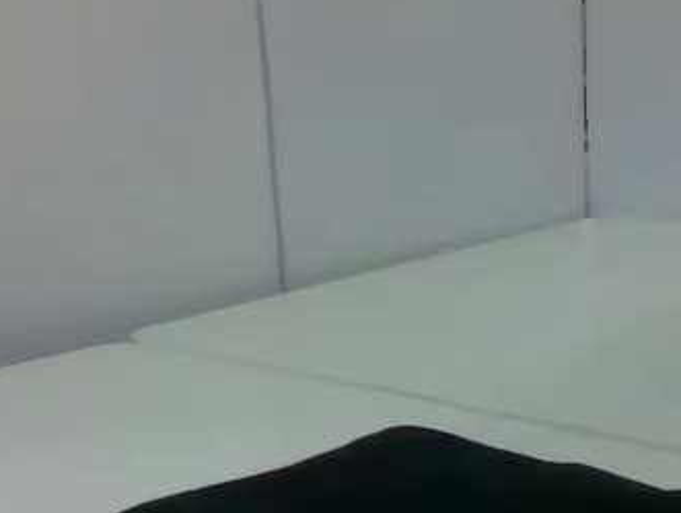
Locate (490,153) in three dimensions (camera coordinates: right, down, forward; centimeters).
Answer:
(13.9, -9.5, 116.8)

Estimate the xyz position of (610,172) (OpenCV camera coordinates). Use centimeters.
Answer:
(26.3, -8.2, 123.2)

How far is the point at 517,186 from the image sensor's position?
119.3 centimetres

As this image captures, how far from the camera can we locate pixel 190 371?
780 mm

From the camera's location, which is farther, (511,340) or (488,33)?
(488,33)

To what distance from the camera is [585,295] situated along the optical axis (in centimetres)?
91.3

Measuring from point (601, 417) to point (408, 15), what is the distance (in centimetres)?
56.2

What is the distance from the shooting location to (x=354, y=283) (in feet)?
3.408

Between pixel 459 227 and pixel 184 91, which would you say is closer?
pixel 184 91

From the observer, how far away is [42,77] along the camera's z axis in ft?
2.950

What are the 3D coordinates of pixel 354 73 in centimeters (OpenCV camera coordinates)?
(1.2, -15.3, 106.3)

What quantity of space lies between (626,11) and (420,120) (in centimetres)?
24.0

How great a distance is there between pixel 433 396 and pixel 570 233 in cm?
55.6

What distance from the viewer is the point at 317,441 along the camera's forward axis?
60.7cm

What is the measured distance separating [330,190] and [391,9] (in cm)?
16.4

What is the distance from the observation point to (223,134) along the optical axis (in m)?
0.992

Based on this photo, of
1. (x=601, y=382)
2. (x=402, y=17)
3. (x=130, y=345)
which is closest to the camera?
(x=601, y=382)

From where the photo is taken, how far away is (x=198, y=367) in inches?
31.15

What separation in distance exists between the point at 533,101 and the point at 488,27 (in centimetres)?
8.9

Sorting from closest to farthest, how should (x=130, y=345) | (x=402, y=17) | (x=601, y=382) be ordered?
1. (x=601, y=382)
2. (x=130, y=345)
3. (x=402, y=17)

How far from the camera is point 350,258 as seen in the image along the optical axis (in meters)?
1.080

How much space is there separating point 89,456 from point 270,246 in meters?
0.431

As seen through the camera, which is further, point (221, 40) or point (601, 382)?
point (221, 40)
